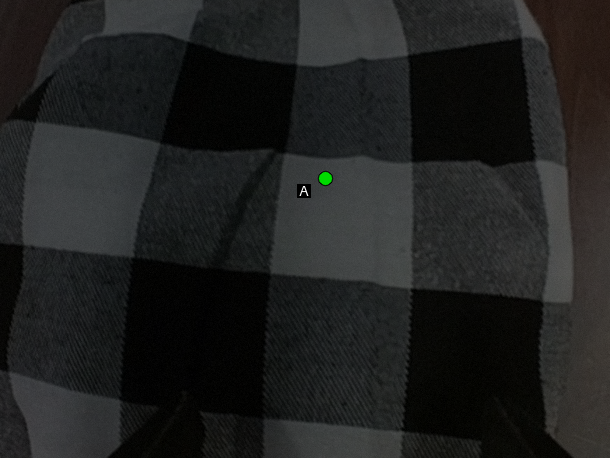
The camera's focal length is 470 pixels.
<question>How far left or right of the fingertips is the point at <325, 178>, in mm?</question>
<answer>left: 5</answer>
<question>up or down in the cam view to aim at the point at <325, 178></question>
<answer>up</answer>
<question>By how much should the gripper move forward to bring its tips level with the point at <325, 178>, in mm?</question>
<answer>63</answer>
